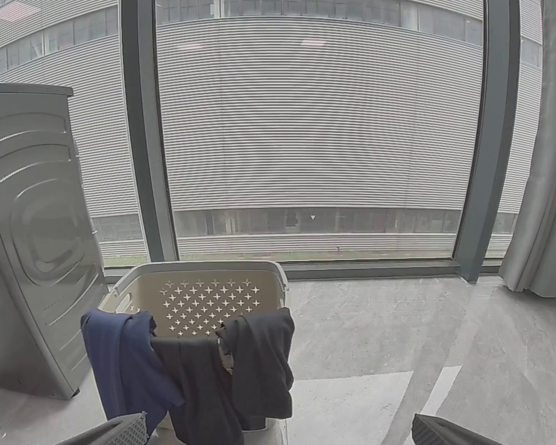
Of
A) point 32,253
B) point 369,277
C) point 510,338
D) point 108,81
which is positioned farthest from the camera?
point 369,277

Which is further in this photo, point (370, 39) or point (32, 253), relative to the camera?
point (370, 39)

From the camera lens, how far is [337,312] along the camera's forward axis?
1.072 meters

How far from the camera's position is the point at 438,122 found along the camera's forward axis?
47.60 inches

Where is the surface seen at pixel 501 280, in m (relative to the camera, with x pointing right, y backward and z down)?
(1.208, -1.302, 0.266)

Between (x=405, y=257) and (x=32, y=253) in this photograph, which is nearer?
(x=32, y=253)

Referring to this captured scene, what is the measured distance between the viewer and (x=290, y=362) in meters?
0.812

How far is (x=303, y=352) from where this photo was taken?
33.74 inches

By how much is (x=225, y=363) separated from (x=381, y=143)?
1.122 meters

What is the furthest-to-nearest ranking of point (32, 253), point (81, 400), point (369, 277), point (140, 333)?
point (369, 277), point (81, 400), point (32, 253), point (140, 333)

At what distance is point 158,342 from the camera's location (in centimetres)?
45.6

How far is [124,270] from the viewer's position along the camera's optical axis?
1311 mm

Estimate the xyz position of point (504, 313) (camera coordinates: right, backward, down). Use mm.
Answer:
(997, -1020, 360)

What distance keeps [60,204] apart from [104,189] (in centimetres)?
55.3

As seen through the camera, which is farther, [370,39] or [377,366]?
[370,39]

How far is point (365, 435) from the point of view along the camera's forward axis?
56.3cm

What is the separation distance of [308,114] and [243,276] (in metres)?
0.782

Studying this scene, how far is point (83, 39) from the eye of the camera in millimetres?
983

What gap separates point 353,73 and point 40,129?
111.3 centimetres

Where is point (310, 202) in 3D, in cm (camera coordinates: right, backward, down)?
(14.5, -130.2, -9.1)

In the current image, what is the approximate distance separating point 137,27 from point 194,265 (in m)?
0.888

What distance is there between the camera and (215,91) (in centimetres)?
113.0

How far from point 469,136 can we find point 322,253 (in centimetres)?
92.2
